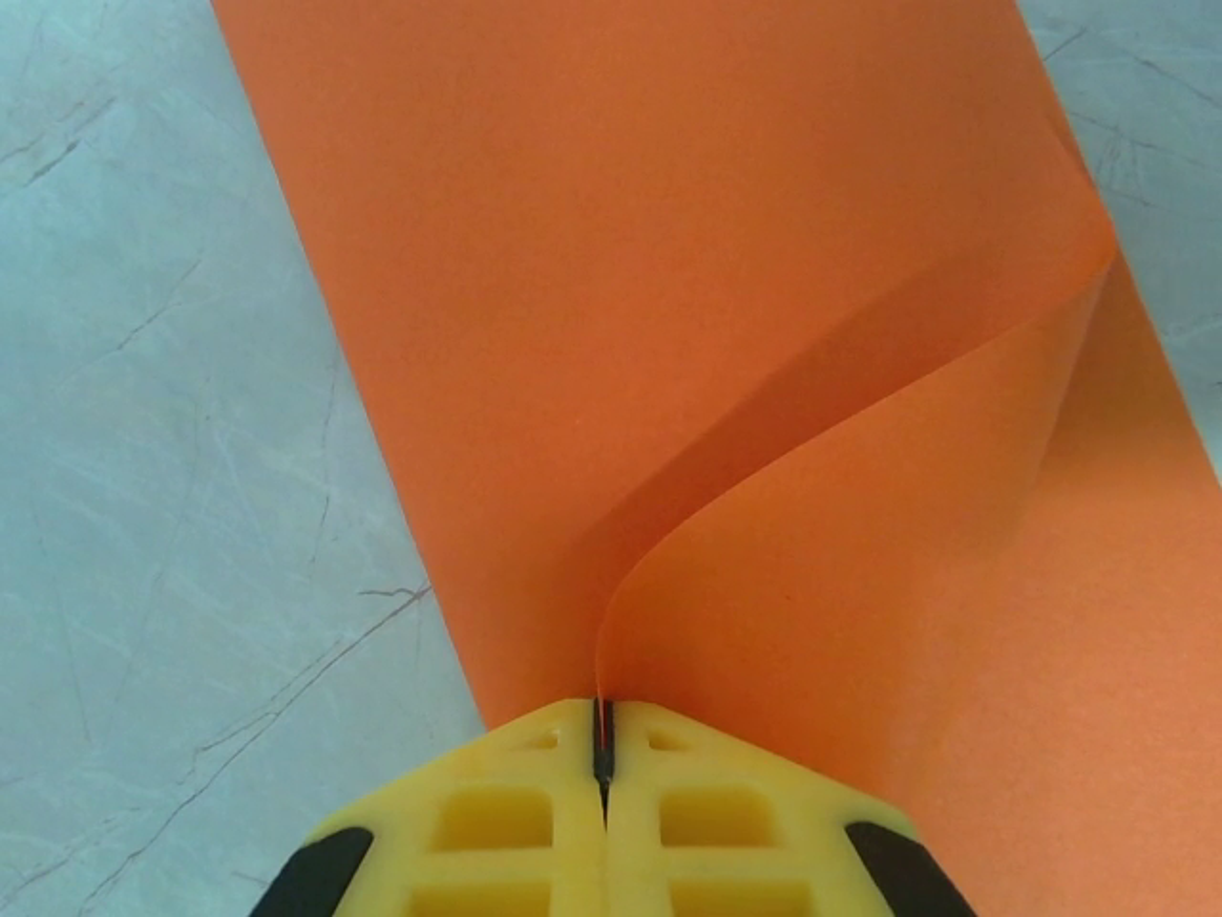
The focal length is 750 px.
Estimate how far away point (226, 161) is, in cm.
10.2
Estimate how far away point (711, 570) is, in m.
0.09
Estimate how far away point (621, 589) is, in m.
0.10
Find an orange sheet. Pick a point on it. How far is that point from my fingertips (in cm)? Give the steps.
Where the fingertips would meet: at (606, 744), depth ≈ 9.3 cm
Orange sheet: at (778, 411), depth ≈ 9.4 cm
Forward = object depth − fingertip depth = 9.4 − 9.3 = 0.1 cm
Right of the fingertips ≈ 2.1 cm
Down from the fingertips ≈ -4.1 cm
Total distance = √(forward² + right² + down²) = √(0.1² + 2.1² + (-4.1)²) = 4.6 cm
